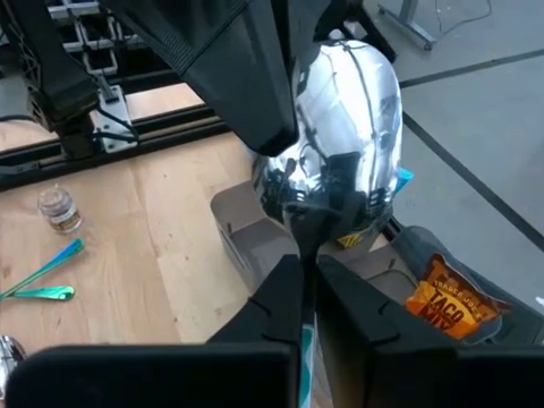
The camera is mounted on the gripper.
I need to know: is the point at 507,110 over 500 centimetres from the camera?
no
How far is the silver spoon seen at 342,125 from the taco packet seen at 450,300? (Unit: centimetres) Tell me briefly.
Just about 33.0 centimetres.
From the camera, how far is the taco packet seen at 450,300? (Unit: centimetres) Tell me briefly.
The taco packet seen at 450,300 sits about 36.0 centimetres away.
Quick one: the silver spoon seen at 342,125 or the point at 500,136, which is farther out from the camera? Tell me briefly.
The point at 500,136 sits farther back.
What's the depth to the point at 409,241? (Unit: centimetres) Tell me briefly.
Close to 43.7 centimetres.
